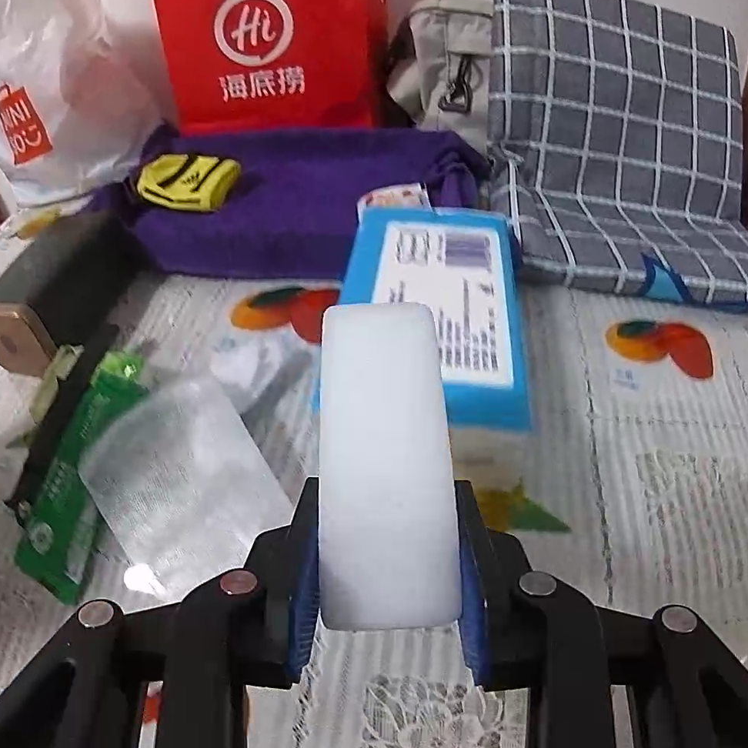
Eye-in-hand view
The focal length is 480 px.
Could you estimate how far the green packet at (66, 491) is from the camera? -> The depth is 20.4 centimetres.
Could you estimate how far the blue box at (449, 312) is from the camera? -> The depth is 21.7 centimetres.
Could you estimate how far the table at (687, 465) is from the camera? -> The depth is 22.1 centimetres.
Could you estimate how far the white foam block at (387, 450) is from the camera? -> The depth is 9.7 centimetres.
Could you estimate how far the grey checked cloth at (610, 142) is from the camera? -> The depth is 35.8 centimetres.
